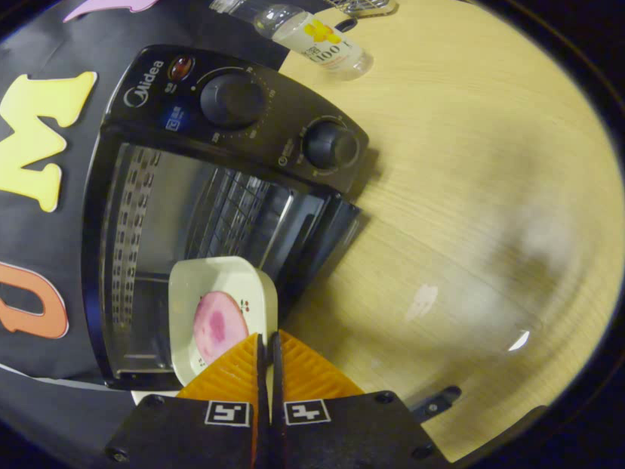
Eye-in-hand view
Which is farther out, pixel (411, 140) or pixel (312, 81)?
Answer:
pixel (312, 81)
Which is farther out, pixel (267, 136) or pixel (196, 350)?
Answer:
pixel (196, 350)
Pixel (420, 111) — depth in inches?
Answer:
6.9
How far does pixel (422, 226) lie from the point of view of this shot in inches?
Answer:
6.7
Checking: how far is pixel (411, 331) from my camera right now in inches?
Answer:
6.1
